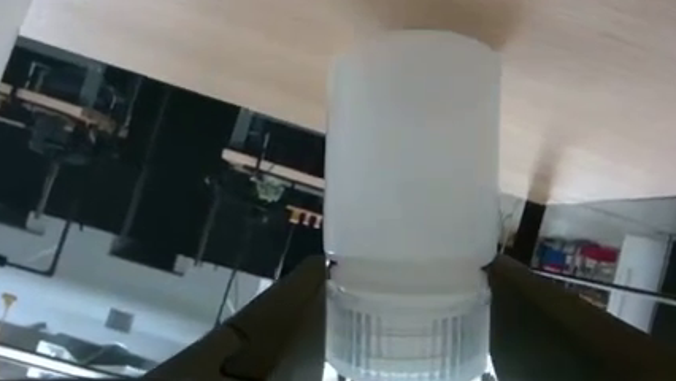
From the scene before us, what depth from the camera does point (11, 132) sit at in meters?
2.852

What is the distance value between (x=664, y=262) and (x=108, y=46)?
13.620 feet

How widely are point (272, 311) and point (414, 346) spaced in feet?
0.103

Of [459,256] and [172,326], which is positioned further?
[172,326]

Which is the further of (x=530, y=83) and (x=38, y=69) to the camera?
(x=38, y=69)

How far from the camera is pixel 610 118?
11.1 centimetres

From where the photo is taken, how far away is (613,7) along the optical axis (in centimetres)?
7.2

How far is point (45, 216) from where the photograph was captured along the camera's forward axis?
115.58 inches

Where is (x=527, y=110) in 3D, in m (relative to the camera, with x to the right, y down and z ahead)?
(0.046, -0.019, 0.123)

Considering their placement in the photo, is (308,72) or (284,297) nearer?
(284,297)

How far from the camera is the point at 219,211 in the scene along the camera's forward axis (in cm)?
293.6

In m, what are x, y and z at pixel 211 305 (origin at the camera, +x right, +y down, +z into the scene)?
(-0.742, 0.680, 3.063)

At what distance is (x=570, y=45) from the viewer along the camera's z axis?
0.087m

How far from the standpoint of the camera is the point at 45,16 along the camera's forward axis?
0.190 m

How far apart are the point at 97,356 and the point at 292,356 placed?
3.396 m

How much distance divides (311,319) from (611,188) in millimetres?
133

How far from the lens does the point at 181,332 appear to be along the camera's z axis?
307.0cm
